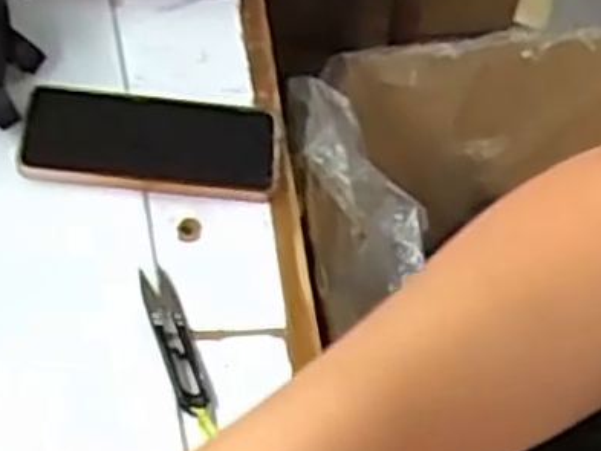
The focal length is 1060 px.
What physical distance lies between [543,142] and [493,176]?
0.212 ft

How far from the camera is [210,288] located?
0.634 metres

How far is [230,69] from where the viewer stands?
29.82 inches

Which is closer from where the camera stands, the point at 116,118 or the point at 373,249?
the point at 116,118

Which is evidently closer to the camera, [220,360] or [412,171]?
[220,360]

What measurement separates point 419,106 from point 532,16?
103.2 cm

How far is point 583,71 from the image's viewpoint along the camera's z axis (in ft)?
3.687

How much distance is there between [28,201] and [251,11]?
0.804 feet

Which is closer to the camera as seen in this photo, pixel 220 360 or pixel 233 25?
pixel 220 360

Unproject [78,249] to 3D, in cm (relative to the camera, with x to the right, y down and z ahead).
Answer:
(-13.8, 1.5, 65.5)

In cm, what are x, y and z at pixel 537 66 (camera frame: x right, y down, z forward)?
(23.9, -16.1, 110.6)

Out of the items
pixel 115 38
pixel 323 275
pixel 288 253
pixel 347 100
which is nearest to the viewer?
pixel 288 253

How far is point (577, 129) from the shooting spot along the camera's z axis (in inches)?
46.52

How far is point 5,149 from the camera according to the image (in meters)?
0.677

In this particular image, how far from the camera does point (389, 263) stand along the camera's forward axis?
83.8 centimetres

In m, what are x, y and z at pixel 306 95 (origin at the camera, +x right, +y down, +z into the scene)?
(0.005, -0.120, 0.991)

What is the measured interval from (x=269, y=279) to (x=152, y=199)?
0.095m

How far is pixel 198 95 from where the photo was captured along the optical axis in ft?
2.414

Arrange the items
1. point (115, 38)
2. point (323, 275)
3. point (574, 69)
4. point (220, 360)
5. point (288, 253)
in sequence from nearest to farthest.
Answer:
point (220, 360)
point (288, 253)
point (115, 38)
point (323, 275)
point (574, 69)

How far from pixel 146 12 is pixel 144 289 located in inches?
9.88

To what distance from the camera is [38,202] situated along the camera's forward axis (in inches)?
26.44

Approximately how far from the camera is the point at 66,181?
0.672 m

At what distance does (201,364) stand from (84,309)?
9.2 cm
